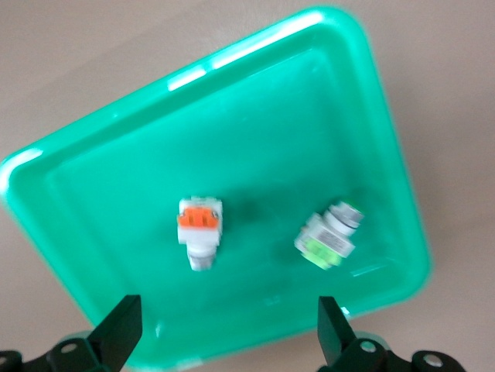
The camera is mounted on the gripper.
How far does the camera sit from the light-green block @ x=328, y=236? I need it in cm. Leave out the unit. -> 26.1
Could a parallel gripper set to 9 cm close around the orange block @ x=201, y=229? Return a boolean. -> true
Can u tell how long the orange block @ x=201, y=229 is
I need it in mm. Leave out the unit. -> 67
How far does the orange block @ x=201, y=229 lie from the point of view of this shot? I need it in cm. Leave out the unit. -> 26.0
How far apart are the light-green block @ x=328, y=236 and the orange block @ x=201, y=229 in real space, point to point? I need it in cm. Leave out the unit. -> 11.0
